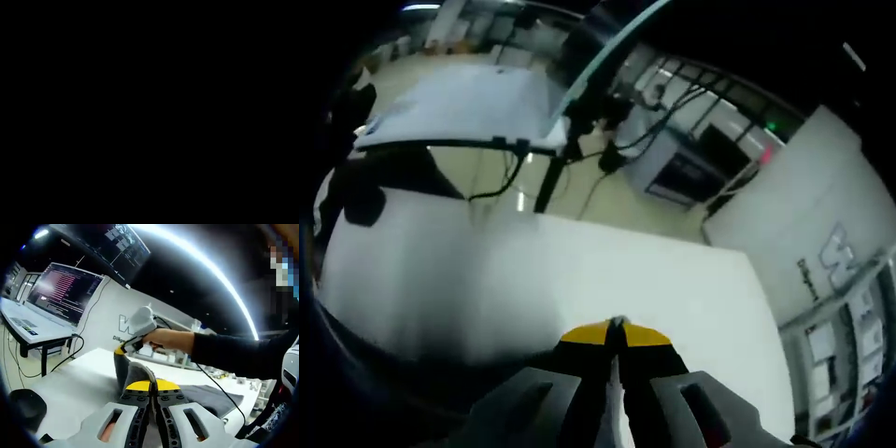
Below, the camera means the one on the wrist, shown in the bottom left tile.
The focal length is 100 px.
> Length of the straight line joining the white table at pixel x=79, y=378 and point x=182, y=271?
2543mm.
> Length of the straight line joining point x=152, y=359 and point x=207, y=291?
2450mm.
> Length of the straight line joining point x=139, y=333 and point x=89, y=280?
299mm.
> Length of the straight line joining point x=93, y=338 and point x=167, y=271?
2614mm.
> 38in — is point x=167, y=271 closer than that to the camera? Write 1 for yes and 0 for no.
0
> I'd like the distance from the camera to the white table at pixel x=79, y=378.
225mm.
